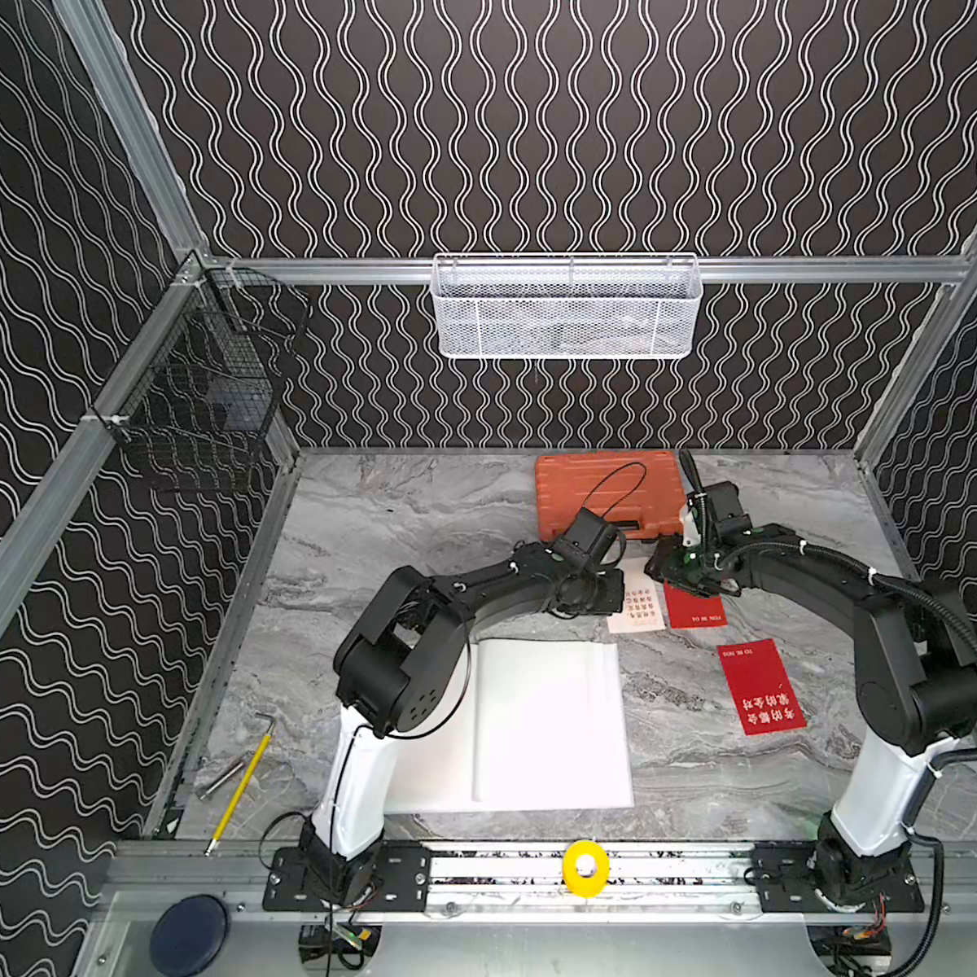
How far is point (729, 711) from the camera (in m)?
0.90
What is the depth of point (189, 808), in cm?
82.7
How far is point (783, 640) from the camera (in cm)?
97.1
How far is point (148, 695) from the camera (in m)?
0.84
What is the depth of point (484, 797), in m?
0.81
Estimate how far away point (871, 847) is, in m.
0.63
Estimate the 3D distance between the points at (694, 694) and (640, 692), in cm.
8.1
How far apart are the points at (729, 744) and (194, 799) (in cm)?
74.2
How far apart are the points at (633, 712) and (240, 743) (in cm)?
57.1
